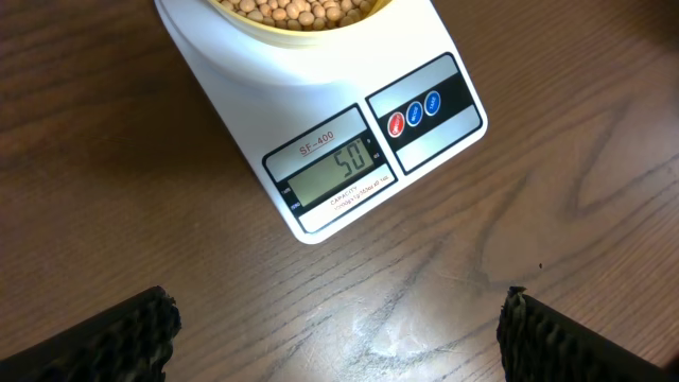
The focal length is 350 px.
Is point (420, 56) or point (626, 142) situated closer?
point (420, 56)

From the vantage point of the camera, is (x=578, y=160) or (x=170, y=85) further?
(x=578, y=160)

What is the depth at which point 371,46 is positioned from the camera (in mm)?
208

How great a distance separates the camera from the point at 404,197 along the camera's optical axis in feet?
0.780

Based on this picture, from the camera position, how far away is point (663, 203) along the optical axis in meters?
0.281

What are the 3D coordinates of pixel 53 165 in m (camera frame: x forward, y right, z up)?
(0.197, -0.167, 0.015)

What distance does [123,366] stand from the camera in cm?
7.8

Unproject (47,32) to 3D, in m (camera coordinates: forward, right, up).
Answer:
(0.198, -0.171, 0.092)

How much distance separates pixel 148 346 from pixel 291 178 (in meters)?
0.128

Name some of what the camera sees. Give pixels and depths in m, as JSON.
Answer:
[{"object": "scale", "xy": [244, 73], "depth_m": 0.188}]

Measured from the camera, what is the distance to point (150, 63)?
0.684 ft

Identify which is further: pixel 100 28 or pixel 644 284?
pixel 644 284

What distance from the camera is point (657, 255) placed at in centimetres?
27.8

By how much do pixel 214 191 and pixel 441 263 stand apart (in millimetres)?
160

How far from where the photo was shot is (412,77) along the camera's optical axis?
0.217 m

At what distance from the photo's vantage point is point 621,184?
274 millimetres

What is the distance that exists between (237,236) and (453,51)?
183mm

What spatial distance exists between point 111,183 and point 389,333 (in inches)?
7.86
